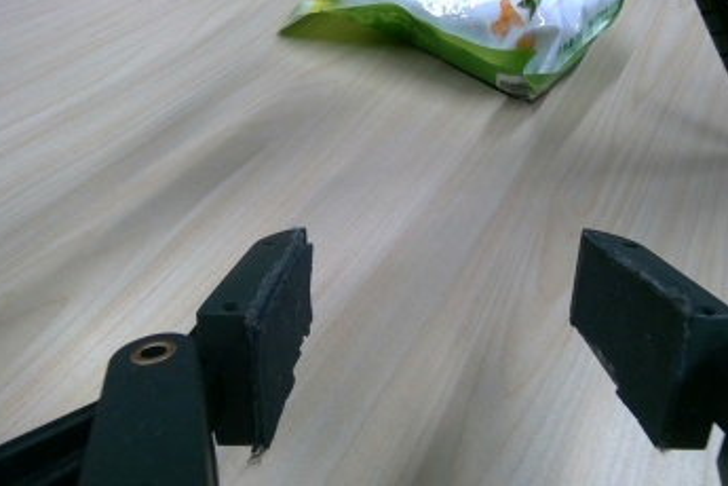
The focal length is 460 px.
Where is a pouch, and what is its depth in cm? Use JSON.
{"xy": [473, 20], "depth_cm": 25.4}
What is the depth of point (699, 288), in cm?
7.6
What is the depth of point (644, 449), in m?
0.15
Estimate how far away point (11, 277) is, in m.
0.19
